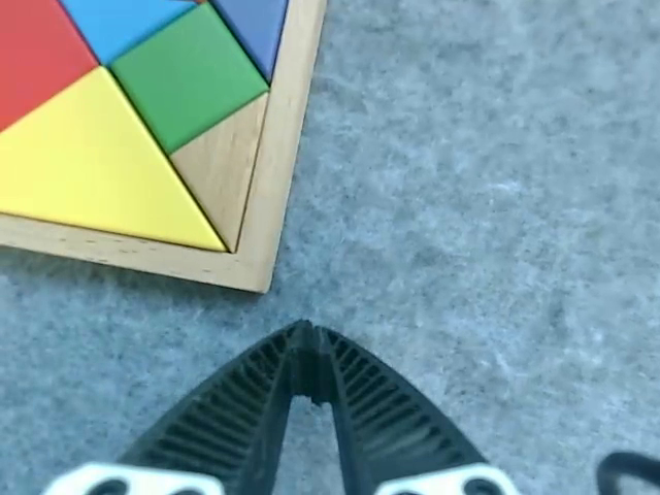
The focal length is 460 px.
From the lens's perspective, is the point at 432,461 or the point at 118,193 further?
the point at 118,193

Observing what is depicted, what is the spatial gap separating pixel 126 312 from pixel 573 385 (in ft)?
0.425

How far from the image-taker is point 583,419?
0.129 m

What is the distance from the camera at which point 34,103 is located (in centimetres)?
13.8

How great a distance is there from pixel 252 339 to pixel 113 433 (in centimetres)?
4.7

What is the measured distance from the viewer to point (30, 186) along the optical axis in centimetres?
13.5

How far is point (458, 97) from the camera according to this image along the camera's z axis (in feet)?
0.465

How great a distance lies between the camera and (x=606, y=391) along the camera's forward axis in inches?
5.09

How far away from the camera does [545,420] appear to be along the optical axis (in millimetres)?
129

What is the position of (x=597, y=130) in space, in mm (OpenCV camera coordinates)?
(76, -35, 139)

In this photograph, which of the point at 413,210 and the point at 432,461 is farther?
the point at 413,210

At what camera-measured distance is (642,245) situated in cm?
13.4

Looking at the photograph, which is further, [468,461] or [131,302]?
[131,302]

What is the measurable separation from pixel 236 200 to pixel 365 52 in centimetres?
6.2

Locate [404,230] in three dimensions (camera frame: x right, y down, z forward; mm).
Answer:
(19, -5, 137)

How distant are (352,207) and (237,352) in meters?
0.054

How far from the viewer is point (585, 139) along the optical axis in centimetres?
13.8
